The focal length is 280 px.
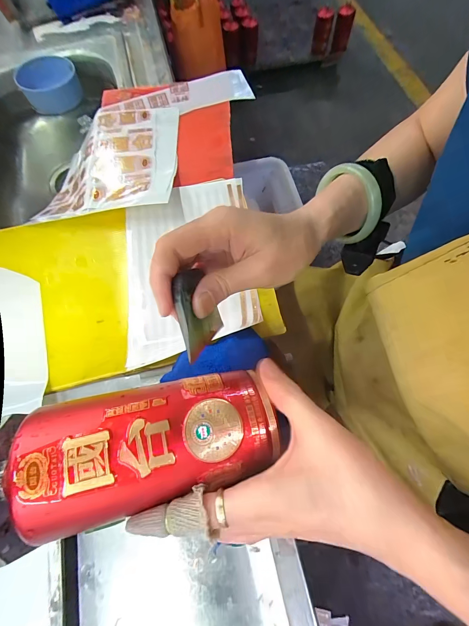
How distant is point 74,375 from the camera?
1.069ft

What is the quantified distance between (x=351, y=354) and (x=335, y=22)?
7.087 feet

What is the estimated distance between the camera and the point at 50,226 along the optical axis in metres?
0.39

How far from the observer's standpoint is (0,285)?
384 mm

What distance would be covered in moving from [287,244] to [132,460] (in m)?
0.17

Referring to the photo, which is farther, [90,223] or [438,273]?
[90,223]

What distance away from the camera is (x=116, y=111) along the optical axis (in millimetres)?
481

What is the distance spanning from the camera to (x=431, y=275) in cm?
17.1

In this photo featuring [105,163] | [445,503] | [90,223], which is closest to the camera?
[445,503]

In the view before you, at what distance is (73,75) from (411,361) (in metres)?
0.77

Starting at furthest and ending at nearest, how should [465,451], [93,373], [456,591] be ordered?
[93,373] → [465,451] → [456,591]

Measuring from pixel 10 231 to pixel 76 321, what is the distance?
0.17 meters

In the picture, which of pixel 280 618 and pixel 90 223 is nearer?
pixel 280 618

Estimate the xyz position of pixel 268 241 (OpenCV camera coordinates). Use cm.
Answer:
(2.3, -4.9, 19.4)

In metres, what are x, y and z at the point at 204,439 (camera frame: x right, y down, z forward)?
(-0.020, 0.082, 0.184)

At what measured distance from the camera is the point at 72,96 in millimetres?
573

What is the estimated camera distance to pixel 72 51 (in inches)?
22.59

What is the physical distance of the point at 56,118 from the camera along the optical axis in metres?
0.60

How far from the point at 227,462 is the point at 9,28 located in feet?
3.08

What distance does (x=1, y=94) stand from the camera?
587 mm

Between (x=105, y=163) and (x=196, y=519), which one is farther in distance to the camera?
(x=105, y=163)

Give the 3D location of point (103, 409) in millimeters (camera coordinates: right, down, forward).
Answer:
(-87, 64, 189)

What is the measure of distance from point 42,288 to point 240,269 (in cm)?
30.4
